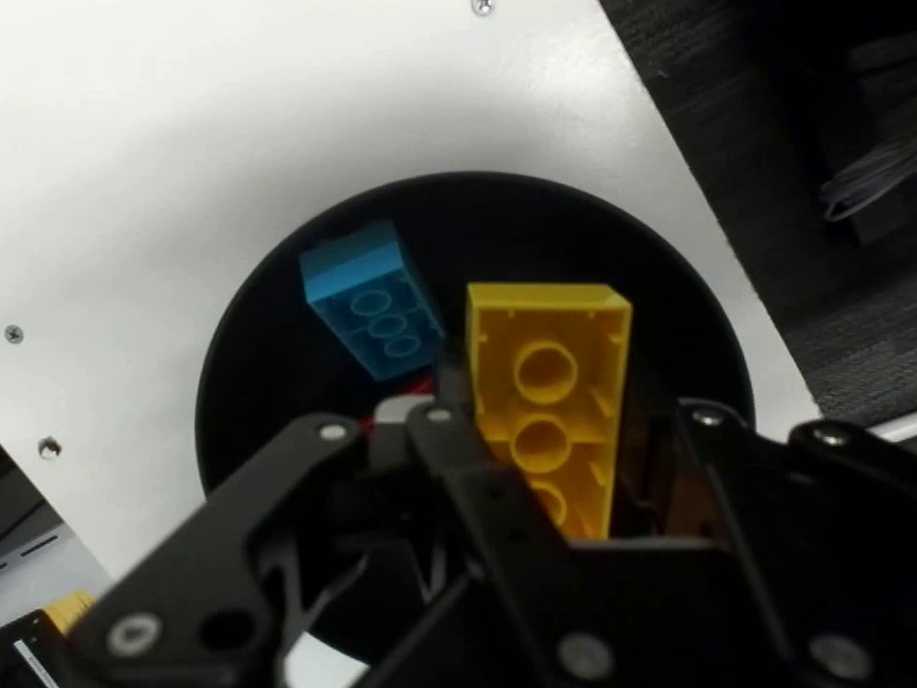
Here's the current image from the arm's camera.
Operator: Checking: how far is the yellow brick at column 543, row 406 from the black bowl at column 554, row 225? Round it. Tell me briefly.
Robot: Roughly 3 in.
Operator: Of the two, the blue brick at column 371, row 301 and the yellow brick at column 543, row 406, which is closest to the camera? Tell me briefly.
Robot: Going with the yellow brick.
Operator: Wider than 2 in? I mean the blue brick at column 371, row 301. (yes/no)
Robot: No.
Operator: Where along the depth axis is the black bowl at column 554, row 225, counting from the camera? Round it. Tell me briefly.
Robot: About 8 in.
